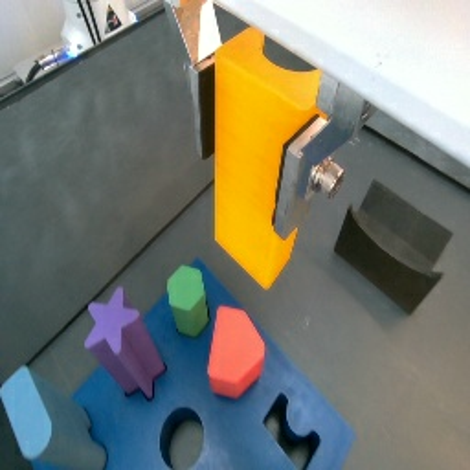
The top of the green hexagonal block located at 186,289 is 10.0 cm above the work surface.
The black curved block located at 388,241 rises 6.6 cm from the work surface.
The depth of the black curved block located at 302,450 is 31.3 cm.
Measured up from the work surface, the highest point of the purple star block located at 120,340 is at 15.0 cm.
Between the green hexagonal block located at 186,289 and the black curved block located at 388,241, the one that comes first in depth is the green hexagonal block.
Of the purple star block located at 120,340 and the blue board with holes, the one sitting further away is the blue board with holes.
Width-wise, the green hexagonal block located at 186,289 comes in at 3.5 cm.
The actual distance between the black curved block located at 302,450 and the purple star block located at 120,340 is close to 22.1 cm.
